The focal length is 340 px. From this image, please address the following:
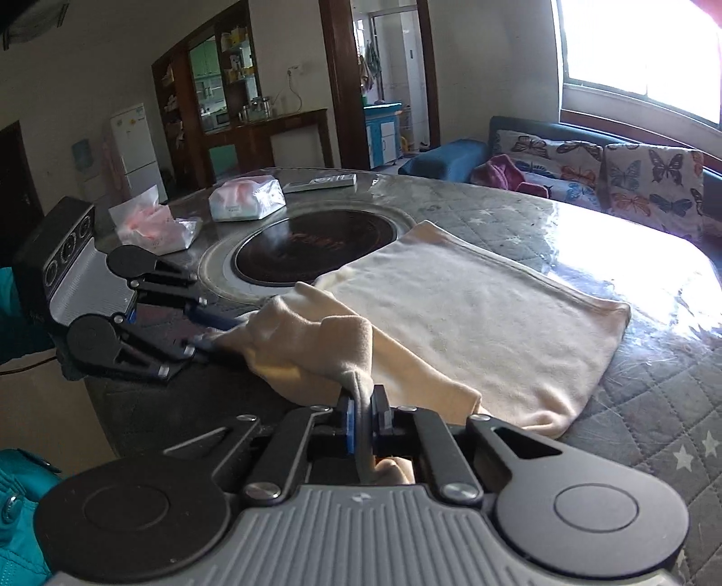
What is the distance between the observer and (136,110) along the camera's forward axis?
2.813 m

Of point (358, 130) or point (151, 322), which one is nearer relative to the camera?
point (151, 322)

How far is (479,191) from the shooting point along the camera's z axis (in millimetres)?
573

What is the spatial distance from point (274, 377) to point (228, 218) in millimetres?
439

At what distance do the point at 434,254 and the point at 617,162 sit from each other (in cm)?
159.4

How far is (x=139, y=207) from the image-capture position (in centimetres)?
52.6

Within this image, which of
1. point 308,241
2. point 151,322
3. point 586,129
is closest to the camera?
point 151,322

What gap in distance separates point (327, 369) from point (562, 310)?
243 millimetres

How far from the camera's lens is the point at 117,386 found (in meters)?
0.262

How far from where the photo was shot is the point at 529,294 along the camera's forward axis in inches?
12.29

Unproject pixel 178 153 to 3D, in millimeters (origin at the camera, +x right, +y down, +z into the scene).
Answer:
(-2494, -2117, 3630)

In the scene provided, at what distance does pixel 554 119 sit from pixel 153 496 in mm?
2123

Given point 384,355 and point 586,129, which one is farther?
point 586,129

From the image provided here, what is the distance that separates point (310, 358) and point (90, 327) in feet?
0.579

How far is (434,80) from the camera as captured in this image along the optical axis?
66.69 inches

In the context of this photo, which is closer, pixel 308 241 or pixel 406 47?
pixel 308 241

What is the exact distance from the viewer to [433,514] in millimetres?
52

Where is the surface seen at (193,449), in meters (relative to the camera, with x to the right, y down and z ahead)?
(-0.041, 0.034, 0.068)

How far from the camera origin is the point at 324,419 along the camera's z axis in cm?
9.7

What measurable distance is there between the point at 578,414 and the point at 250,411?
0.239 metres

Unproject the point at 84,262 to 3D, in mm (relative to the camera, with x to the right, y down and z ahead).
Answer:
(-244, -42, 214)

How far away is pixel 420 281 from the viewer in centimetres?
35.0

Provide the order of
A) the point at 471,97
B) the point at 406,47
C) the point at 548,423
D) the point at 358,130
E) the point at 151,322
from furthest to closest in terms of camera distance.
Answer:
the point at 406,47 → the point at 358,130 → the point at 471,97 → the point at 151,322 → the point at 548,423
